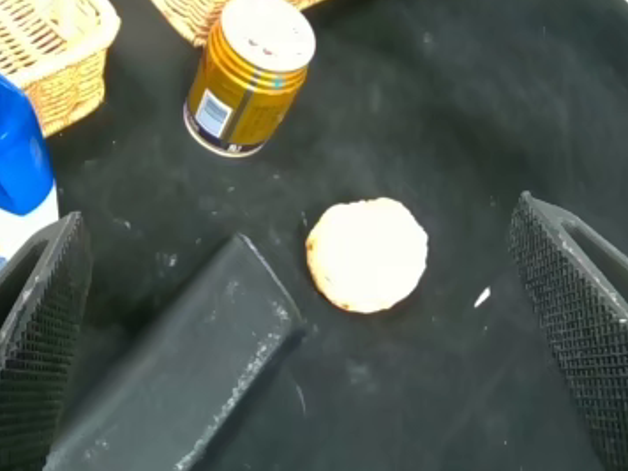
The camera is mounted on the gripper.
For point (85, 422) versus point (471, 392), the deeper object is point (471, 392).
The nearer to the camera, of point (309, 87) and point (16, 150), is point (16, 150).
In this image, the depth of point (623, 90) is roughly 63.6 cm.
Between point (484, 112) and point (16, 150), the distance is 43.9 cm.
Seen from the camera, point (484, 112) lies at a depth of 53.0 cm.
